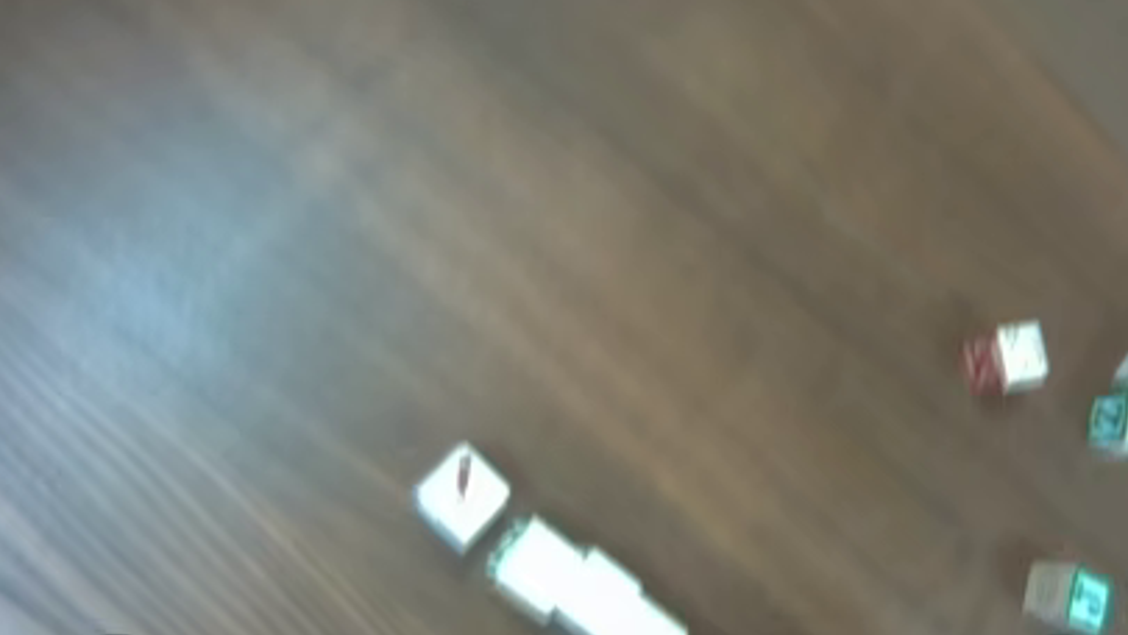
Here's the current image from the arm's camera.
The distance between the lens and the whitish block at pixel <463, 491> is 0.39 m.
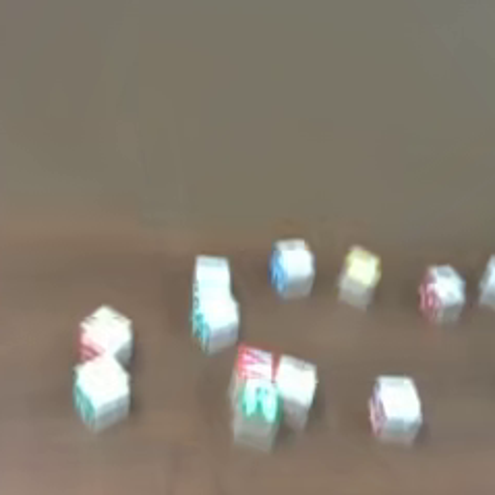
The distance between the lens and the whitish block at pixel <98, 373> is 0.49 m.
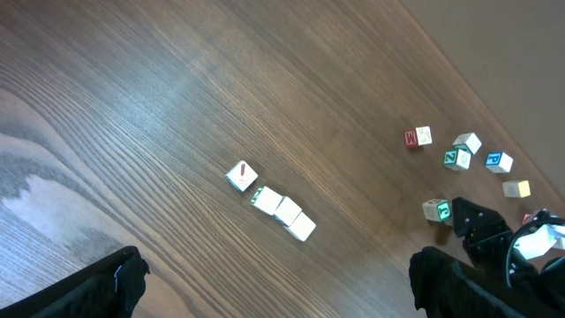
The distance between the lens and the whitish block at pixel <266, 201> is 0.39 m.
